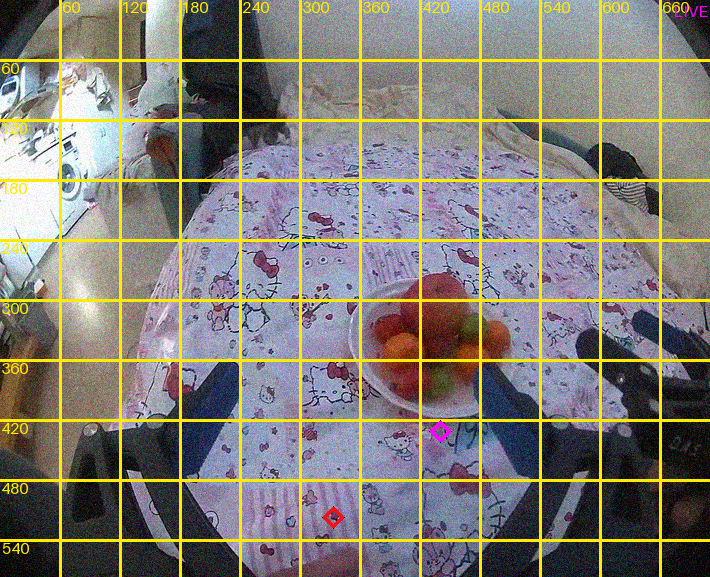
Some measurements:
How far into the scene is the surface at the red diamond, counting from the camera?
Roughly 5.7 in.

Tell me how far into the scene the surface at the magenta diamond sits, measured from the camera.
Roughly 8.8 in.

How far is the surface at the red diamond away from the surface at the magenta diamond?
Roughly 5.0 in.

